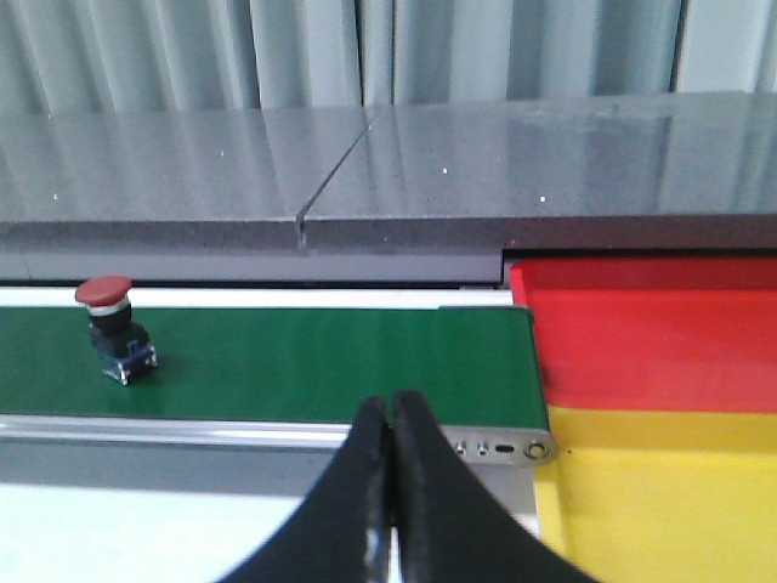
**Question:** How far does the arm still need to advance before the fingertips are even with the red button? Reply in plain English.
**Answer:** Along the gripper's pointing direction, the red button lies ahead of the fingertips by 0.305 metres.

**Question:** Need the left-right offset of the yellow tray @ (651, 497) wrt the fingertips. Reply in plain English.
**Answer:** Laterally, the yellow tray lies away from the gripper tips by 0.175 metres right.

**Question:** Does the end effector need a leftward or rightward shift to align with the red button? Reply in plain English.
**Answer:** With the gripper as reference, the red button sits to the left.

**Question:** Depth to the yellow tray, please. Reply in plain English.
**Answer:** The camera depth at the yellow tray is 0.407 metres.

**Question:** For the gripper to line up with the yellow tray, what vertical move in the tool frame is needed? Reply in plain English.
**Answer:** Relative to where the jaws point in the wrist view, the yellow tray is 0.211 metres down.

